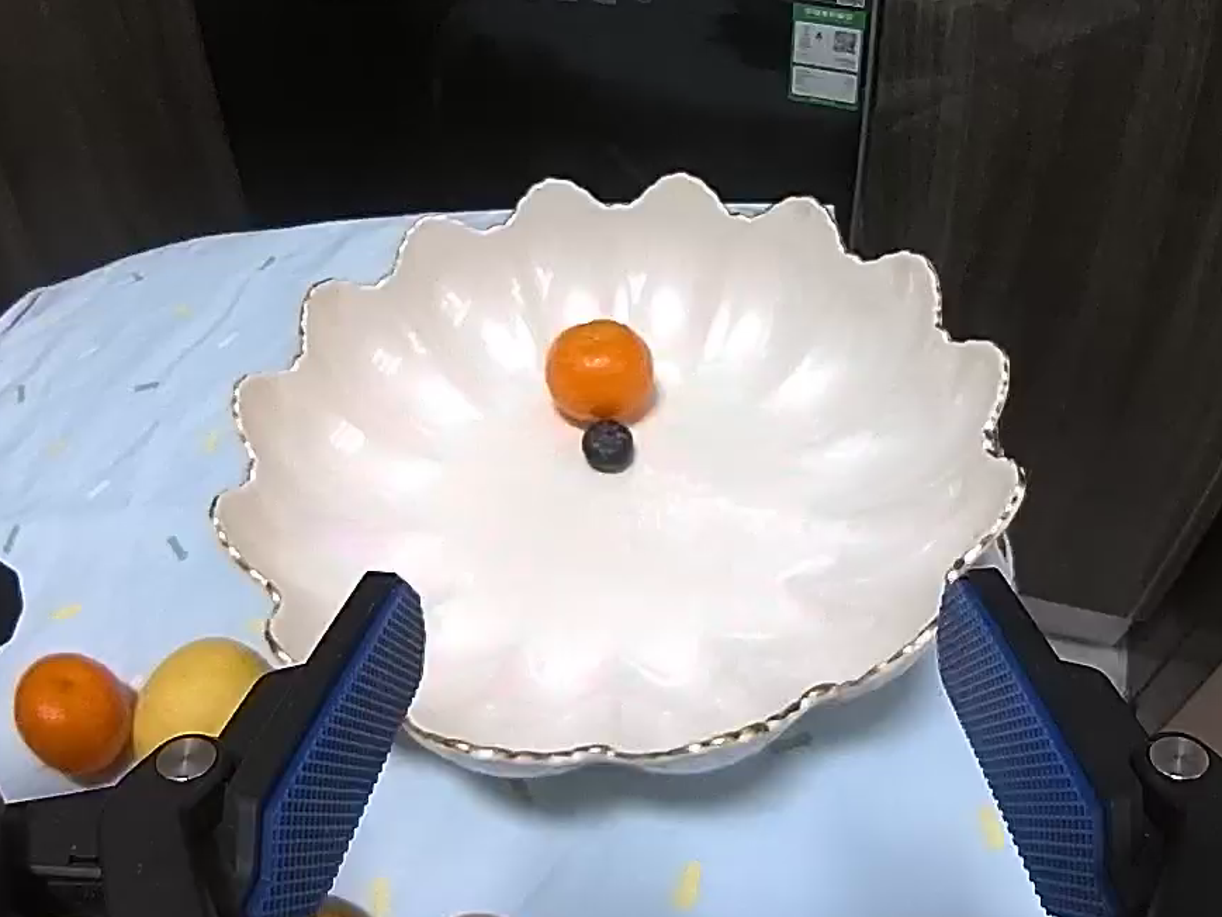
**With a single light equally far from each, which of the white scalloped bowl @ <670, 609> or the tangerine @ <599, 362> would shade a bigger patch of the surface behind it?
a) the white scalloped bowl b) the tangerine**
a) the white scalloped bowl

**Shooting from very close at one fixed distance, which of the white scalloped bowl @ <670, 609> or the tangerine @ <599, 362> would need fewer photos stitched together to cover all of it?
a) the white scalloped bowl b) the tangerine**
b) the tangerine

